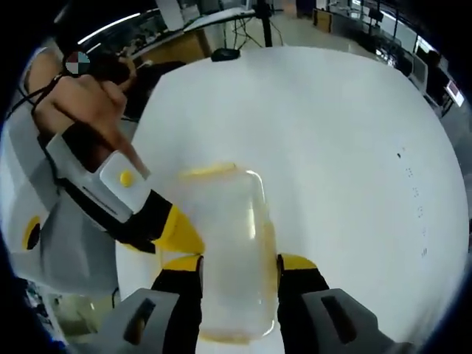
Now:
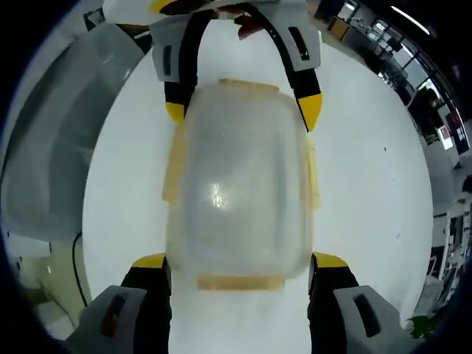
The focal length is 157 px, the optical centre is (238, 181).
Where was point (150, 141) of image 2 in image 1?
hidden
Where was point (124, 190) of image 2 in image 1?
[143, 261]
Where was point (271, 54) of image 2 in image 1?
[250, 89]
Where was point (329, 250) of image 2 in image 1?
hidden
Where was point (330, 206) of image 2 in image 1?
[328, 257]
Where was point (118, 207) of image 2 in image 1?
[141, 273]
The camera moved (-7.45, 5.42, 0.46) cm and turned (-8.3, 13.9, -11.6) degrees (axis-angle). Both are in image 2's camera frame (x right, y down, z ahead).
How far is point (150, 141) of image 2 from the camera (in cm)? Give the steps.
Same point in image 1: hidden, so can't triangulate
Estimated depth ≈ 18.2 cm
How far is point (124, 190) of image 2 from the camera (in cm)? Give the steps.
Same point in image 1: (143, 261)
Lens distortion: too large to triangulate
Estimated depth ≈ 16.2 cm
